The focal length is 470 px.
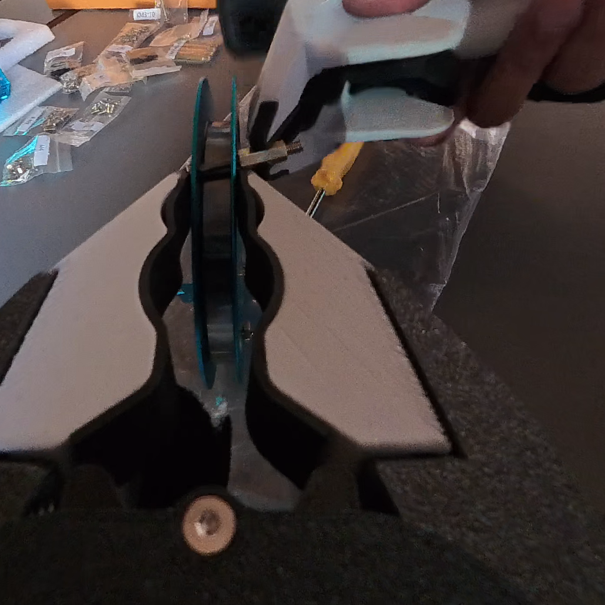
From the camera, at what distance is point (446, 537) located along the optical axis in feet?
0.21

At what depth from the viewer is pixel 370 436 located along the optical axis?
7.2 centimetres

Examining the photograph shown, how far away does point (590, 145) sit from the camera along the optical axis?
0.27 metres

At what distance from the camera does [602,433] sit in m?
0.20

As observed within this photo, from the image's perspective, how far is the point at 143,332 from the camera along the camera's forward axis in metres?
0.08

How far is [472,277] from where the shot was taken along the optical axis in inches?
9.35

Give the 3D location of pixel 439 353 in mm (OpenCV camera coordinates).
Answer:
(21, 7, 85)

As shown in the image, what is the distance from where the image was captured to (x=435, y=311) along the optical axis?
0.23m

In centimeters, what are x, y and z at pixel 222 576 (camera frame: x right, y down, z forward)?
(-0.9, 2.7, 5.3)

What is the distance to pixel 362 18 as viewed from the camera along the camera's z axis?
0.546 feet

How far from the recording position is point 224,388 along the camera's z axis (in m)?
0.22
